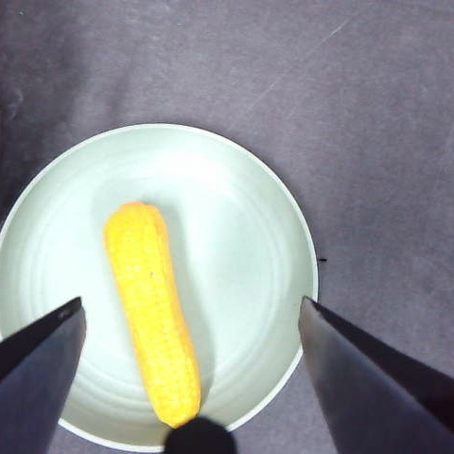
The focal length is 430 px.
Question: Is the corn too wide to fit between gripper fingers opened all the way to 0.05 m?
Answer: no

Question: From the camera's view, to reach the plate located at (252, 237), which way must the corn travel horizontally?
Answer: right

Question: To bring the corn over to the plate located at (252, 237), does the robot need to move it down or up in the image?
Answer: up

